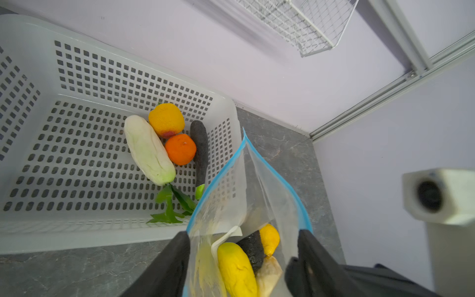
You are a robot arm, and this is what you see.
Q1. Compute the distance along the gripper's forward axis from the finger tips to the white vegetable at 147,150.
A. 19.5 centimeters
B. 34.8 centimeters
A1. A

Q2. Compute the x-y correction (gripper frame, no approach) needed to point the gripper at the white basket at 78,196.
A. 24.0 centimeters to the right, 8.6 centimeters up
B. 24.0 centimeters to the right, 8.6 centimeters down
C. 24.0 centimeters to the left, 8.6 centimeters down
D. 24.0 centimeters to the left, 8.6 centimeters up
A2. C

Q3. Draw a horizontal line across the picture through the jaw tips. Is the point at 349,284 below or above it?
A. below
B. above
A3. A

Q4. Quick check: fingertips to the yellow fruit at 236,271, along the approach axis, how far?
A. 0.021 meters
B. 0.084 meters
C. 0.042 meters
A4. B

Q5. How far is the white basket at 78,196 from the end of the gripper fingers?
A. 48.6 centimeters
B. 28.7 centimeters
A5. B

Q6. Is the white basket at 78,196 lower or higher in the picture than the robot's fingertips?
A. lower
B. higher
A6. B

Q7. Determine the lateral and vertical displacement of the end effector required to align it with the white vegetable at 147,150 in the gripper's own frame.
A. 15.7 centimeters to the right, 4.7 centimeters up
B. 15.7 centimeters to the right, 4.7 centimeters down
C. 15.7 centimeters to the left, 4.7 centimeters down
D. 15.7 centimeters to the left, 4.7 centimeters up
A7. C

